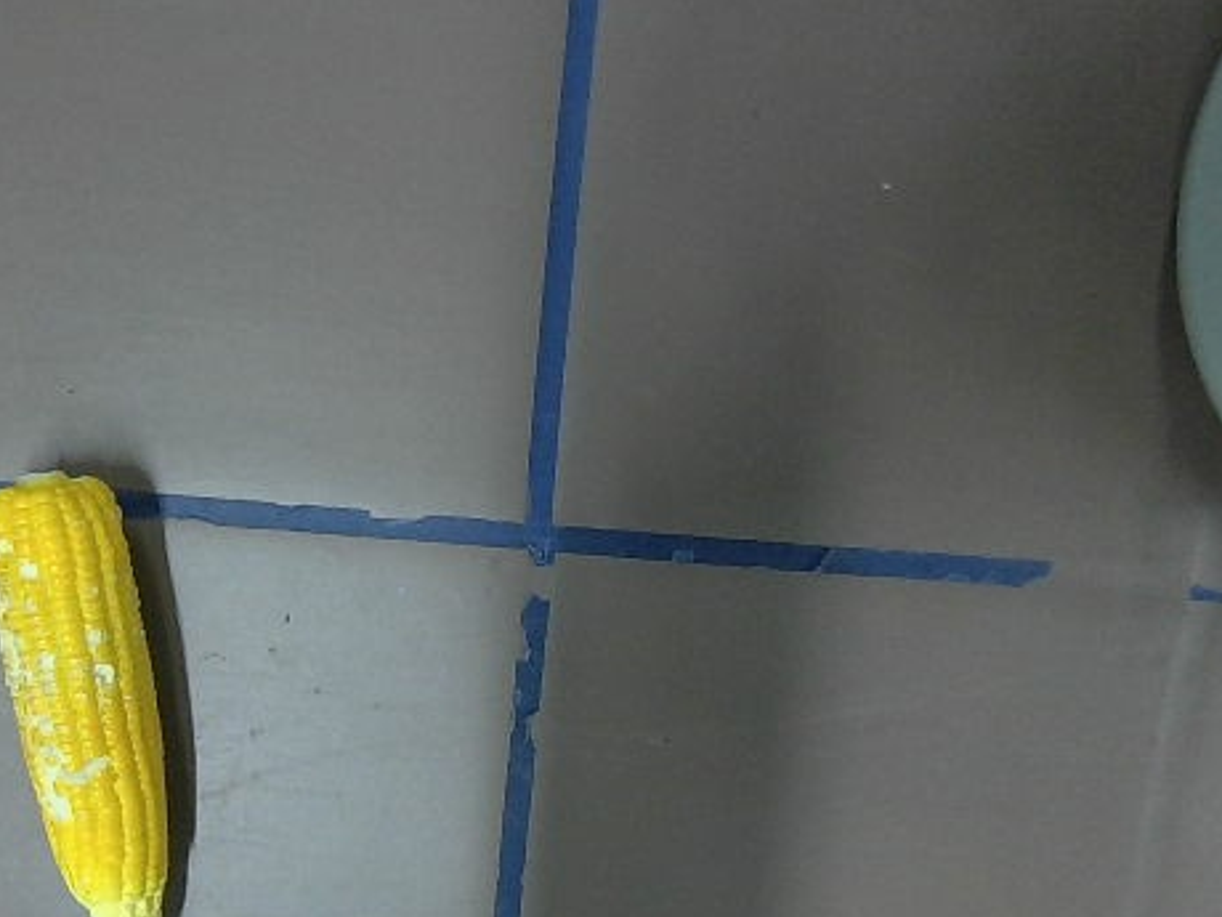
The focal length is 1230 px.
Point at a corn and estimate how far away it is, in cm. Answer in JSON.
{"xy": [51, 535], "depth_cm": 40.4}
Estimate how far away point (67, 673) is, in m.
0.41
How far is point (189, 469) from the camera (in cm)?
44.5
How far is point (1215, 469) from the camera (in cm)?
43.3
